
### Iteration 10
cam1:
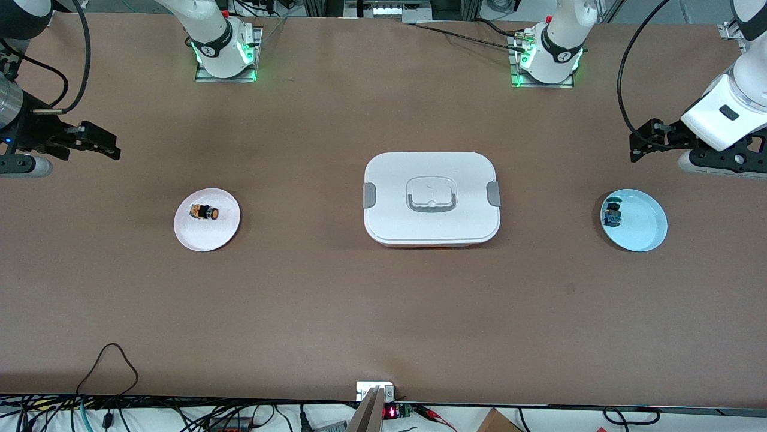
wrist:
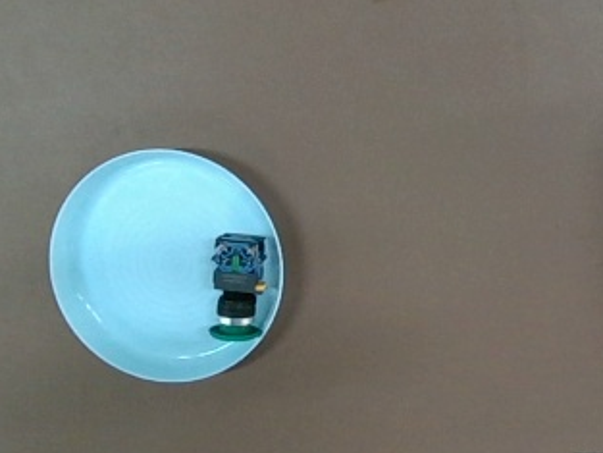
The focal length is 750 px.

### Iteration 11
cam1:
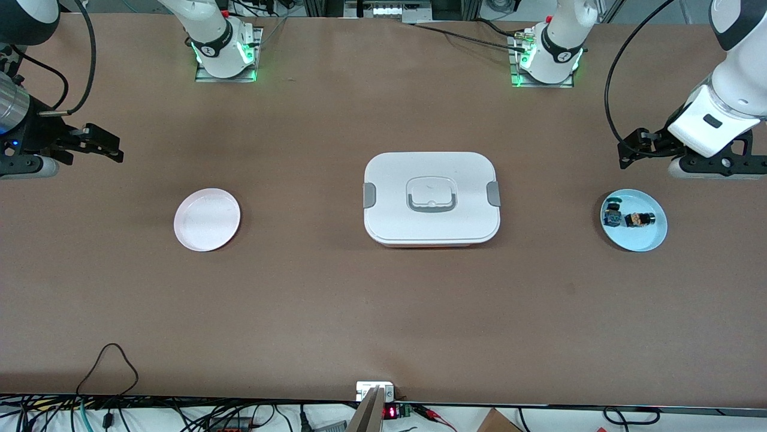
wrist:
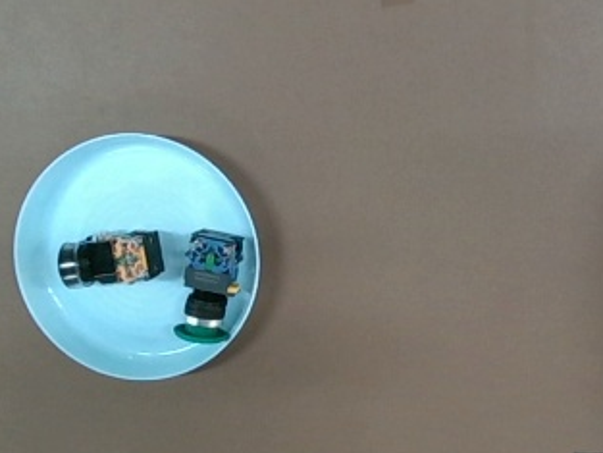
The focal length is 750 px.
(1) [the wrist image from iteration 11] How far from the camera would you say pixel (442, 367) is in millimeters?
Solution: I'd estimate 560 mm.
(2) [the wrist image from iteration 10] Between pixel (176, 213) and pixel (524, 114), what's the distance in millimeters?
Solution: About 281 mm apart.
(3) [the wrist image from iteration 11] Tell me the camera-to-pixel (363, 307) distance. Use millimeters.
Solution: It's 564 mm away.
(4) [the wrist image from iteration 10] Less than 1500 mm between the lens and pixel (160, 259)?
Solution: Yep.
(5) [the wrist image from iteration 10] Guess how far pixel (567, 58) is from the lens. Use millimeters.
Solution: Maybe 528 mm.
